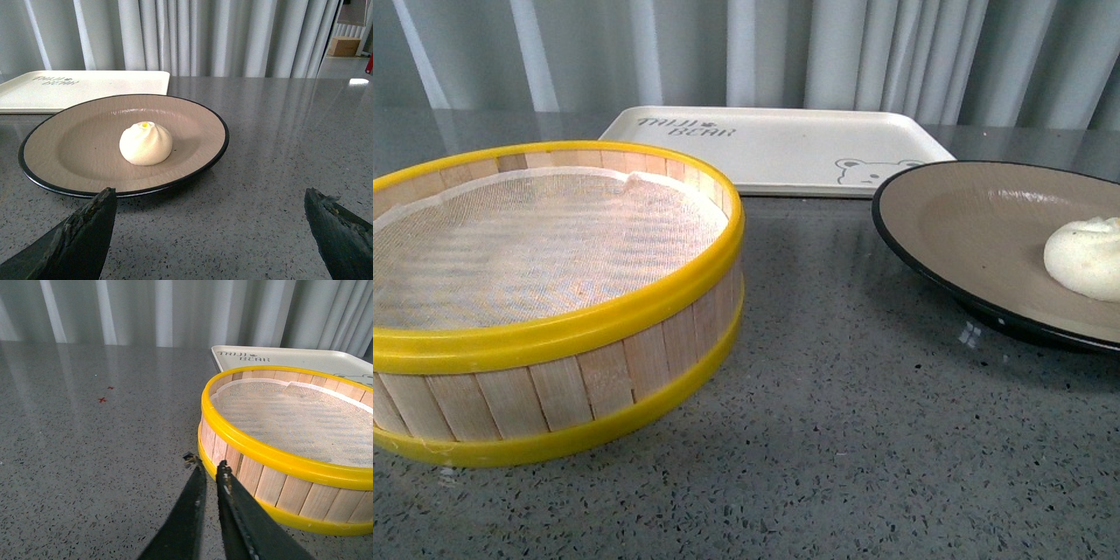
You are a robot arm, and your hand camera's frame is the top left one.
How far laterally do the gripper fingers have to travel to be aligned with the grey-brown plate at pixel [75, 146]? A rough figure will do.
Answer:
14 cm left
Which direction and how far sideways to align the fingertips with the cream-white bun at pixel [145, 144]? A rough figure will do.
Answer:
5 cm left
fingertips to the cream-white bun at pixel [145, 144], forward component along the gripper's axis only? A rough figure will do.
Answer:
13 cm
